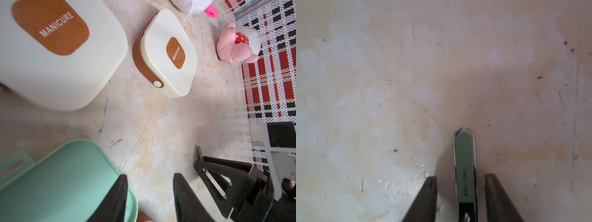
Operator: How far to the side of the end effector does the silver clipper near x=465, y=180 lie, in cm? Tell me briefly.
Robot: Just about 0.4 cm to the right.
